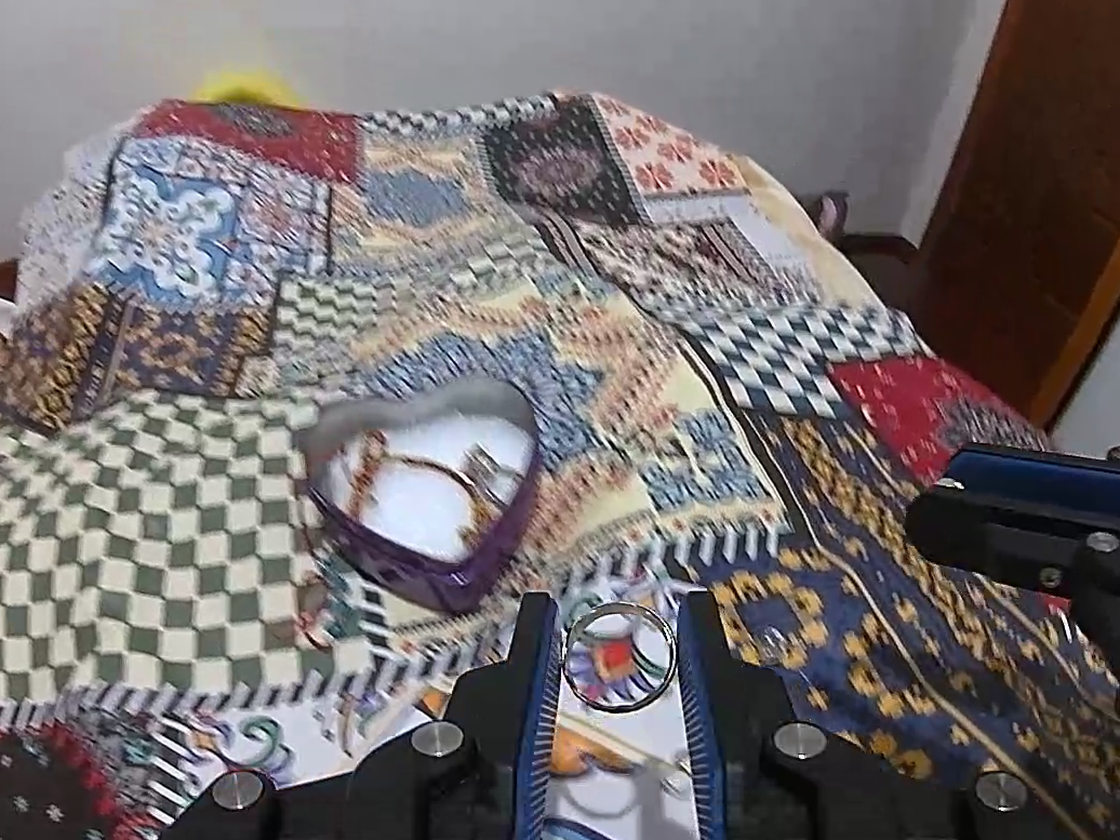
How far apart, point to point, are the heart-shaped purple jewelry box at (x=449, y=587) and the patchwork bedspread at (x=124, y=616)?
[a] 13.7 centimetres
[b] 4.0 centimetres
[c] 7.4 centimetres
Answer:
a
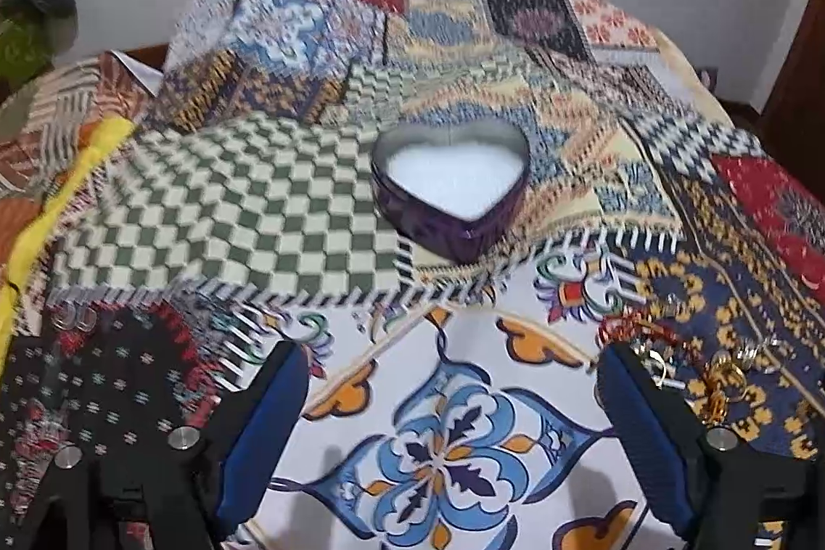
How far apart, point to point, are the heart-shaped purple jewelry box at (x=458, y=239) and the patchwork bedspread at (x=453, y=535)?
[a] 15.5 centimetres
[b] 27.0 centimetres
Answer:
a
